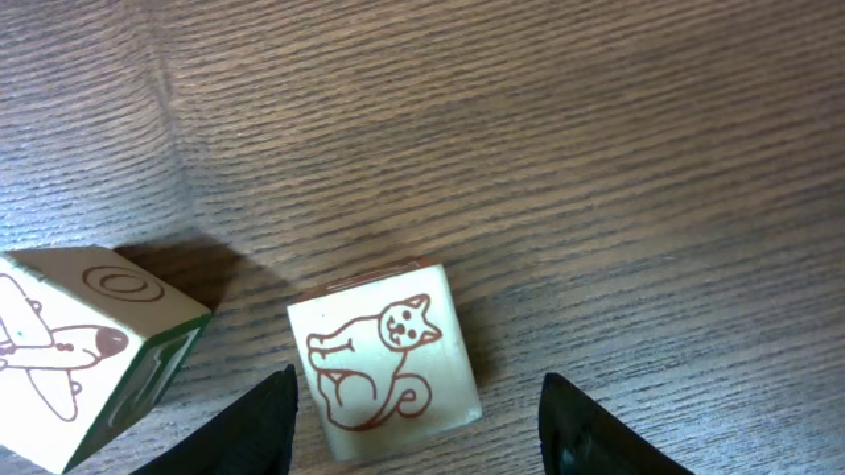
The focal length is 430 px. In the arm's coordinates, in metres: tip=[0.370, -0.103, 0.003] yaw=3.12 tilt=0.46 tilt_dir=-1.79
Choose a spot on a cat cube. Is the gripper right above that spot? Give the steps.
Cat cube: pixel (374, 322)
Where the gripper would land: (417, 393)
Error right in the picture ≈ -0.009 m
Error up in the picture ≈ 0.019 m
Picture right, in the arm's axes = (cos(yaw), sin(yaw)) = (cos(3.12), sin(3.12)) = (-1.000, 0.022)
Picture up, in the arm's axes = (-sin(yaw), cos(yaw)) = (-0.022, -1.000)
Move = error right · picture right + error up · picture up = -0.009 · (-1.000, 0.022) + 0.019 · (-0.022, -1.000) = (0.009, -0.019) m
Goal = tip + move = (0.370, -0.103) + (0.009, -0.019) = (0.379, -0.122) m
Length of the move = √(0.009² + (-0.019)²) = 0.021 m
Lined up (within 0.02 m)? 0.021 ≥ 0.02, so no
